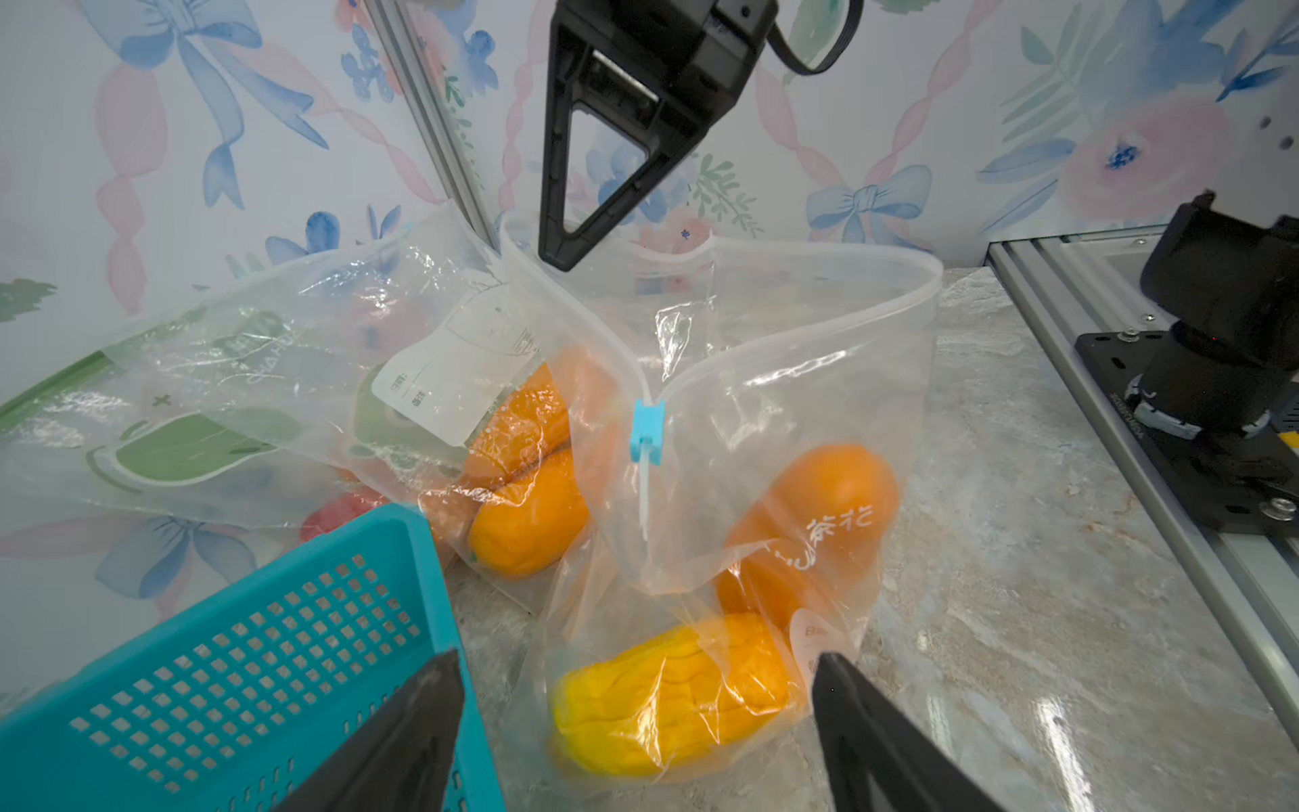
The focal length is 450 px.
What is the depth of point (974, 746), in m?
0.240
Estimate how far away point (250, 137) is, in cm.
44.7
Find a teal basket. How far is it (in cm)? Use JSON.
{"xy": [210, 714], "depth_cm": 28.9}
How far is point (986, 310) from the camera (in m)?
0.490
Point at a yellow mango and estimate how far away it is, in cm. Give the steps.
Pixel: (651, 708)
Opposite edges: (559, 747), (780, 654)
Size in pixels = √((780 − 559)² + (747 − 654)²) = 240 px
True size ≈ 11.8 cm
Distance from the camera = focal length × true size / size in pixels = 450 × 11.8 / 240 = 22.1 cm
